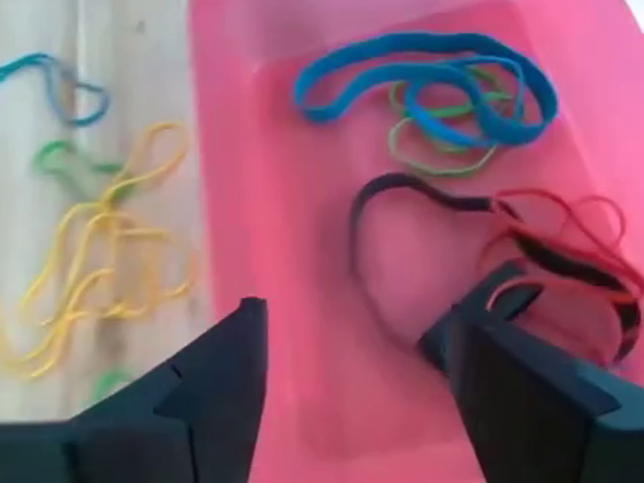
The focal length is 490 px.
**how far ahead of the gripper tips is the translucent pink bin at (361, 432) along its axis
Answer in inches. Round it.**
3 in from the fingertips.

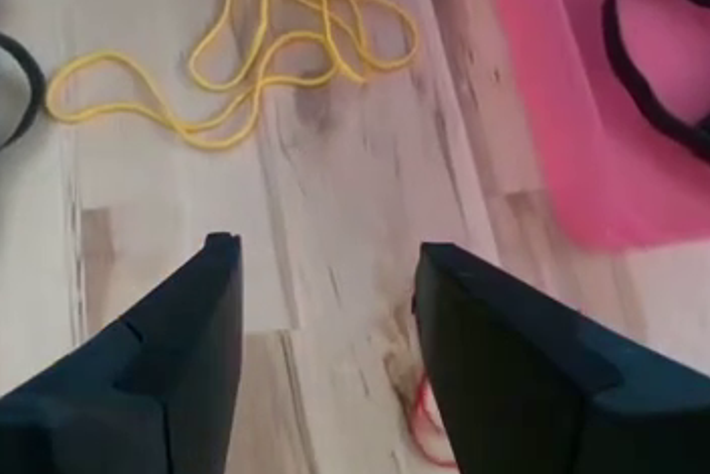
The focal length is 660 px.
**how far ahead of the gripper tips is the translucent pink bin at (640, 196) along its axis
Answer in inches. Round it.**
6 in from the fingertips.

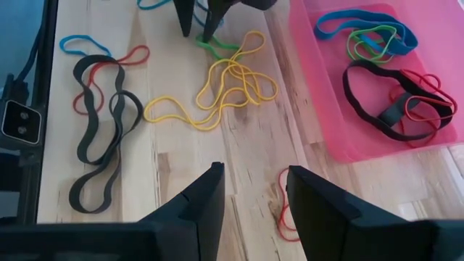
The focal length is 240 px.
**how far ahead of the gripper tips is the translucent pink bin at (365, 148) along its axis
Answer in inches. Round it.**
6 in from the fingertips.

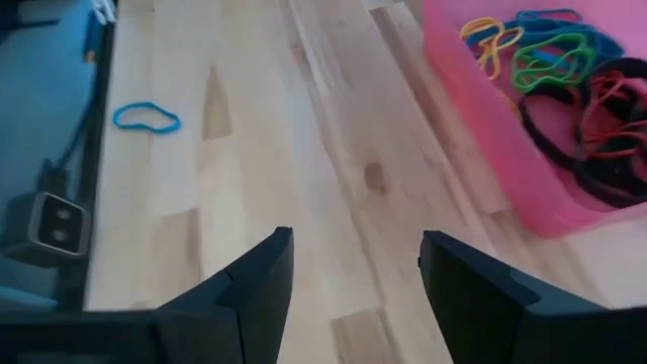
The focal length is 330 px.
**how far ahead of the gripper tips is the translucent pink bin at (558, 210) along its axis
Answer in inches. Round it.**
3 in from the fingertips.

